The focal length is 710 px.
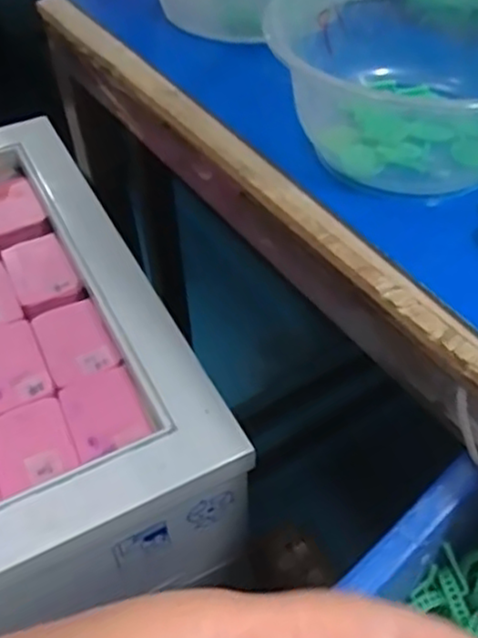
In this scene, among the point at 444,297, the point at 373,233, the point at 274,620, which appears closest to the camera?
the point at 274,620

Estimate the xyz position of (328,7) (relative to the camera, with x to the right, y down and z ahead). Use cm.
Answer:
(4.3, -15.1, 33.3)

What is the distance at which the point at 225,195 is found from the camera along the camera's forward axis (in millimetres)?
363

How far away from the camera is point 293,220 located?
30.6 centimetres

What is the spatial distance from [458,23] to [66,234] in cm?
34.3

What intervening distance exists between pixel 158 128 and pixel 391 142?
0.14 m

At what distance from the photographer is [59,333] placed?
49.1 centimetres

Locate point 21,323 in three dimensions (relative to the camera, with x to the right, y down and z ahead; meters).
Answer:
(-0.152, 0.002, 0.501)

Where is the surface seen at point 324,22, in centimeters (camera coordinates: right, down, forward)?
(4.2, -14.4, 33.4)

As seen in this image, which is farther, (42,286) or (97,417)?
(42,286)

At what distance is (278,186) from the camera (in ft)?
1.03

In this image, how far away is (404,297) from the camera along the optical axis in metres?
0.27

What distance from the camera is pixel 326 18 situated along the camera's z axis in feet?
1.10

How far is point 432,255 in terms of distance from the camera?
0.936 ft

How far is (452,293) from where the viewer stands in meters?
0.27

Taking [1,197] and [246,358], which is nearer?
[1,197]

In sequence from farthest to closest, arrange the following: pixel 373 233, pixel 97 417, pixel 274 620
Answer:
1. pixel 97 417
2. pixel 373 233
3. pixel 274 620

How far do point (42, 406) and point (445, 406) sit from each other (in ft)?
0.88

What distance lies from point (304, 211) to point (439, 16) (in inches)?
5.43

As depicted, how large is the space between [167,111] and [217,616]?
28.5 centimetres

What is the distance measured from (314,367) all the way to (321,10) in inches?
32.70

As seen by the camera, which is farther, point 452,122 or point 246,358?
point 246,358

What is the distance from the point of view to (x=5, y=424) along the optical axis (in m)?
0.44
